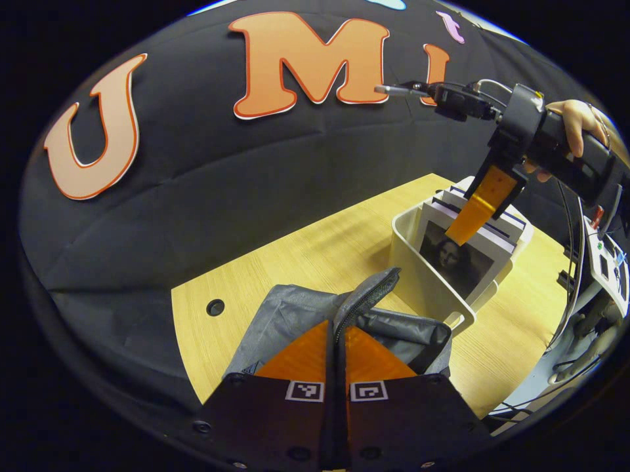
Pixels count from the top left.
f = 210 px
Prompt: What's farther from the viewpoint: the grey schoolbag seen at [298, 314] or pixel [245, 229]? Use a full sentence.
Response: Depth comparison of the grey schoolbag seen at [298, 314] and pixel [245, 229]: the farther is pixel [245, 229].

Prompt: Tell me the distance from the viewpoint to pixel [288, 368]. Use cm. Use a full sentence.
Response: Along the camera's viewing axis, pixel [288, 368] is 8.3 cm out.

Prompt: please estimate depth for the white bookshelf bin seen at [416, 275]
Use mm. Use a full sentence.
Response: The estimated depth of the white bookshelf bin seen at [416, 275] from the camera is 348 mm.

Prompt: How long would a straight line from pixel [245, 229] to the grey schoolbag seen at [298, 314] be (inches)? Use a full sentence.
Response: Pixel [245, 229] and the grey schoolbag seen at [298, 314] are 11.0 in apart.

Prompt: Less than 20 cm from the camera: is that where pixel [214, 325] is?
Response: Nope.

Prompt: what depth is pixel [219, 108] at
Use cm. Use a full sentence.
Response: The camera is separated from pixel [219, 108] by 27.9 cm.

